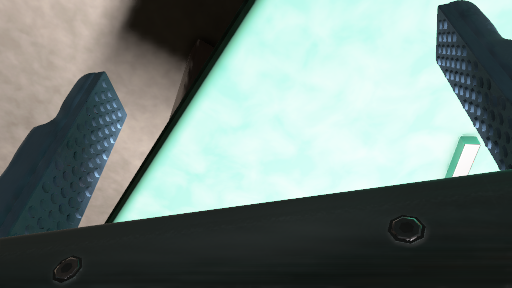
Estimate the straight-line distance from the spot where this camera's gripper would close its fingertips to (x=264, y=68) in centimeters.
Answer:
28.2

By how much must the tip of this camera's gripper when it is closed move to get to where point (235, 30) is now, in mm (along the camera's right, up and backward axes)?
(-23, 81, -267)

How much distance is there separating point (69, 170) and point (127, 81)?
124.6 centimetres

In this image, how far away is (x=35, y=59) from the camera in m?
1.27

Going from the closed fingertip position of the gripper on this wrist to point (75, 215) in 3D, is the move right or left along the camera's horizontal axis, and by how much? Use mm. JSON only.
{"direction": "left", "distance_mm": 54}

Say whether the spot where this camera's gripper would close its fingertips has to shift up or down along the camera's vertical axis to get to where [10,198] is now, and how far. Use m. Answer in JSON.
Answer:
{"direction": "down", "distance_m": 0.040}

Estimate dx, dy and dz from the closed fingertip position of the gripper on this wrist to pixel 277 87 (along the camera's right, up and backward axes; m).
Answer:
(0.018, 0.030, -0.291)

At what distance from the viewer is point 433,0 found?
380 mm

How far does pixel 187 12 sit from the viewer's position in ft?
3.83

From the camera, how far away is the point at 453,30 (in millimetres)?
123

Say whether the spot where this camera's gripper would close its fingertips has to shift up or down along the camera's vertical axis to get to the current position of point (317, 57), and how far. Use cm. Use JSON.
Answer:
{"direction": "up", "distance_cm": 5.6}

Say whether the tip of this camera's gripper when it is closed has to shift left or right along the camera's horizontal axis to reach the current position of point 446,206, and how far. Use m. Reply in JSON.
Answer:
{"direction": "right", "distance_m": 0.022}

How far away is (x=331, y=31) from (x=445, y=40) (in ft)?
0.92

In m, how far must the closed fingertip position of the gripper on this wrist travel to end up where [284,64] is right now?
0.28

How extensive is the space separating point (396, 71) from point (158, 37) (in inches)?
36.07

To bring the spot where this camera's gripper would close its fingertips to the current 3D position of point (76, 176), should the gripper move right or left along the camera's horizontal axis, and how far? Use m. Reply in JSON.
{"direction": "left", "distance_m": 0.055}

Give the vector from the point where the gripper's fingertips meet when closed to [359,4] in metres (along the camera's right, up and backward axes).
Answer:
(0.087, 0.095, -0.234)

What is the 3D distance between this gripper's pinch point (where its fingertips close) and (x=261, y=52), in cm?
27.3

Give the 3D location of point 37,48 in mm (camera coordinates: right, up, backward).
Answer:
(-623, 272, -1248)

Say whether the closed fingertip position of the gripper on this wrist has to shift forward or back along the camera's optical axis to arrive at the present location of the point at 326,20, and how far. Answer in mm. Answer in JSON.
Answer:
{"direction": "forward", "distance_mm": 245}
